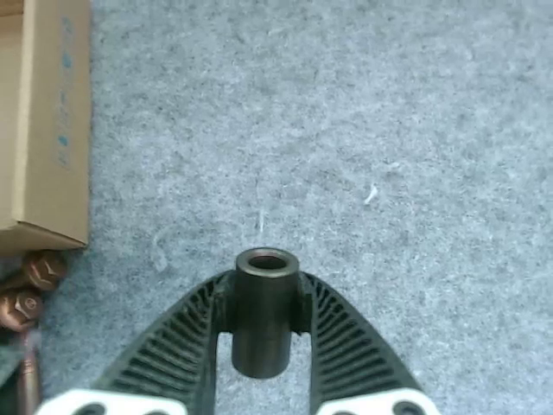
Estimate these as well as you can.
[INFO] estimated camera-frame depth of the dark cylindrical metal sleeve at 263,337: 11.5 cm.
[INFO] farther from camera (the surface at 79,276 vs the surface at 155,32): The surface at 155,32.
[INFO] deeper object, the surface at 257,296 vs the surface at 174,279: The surface at 174,279.
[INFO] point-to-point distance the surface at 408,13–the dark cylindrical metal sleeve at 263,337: 21.1 cm.
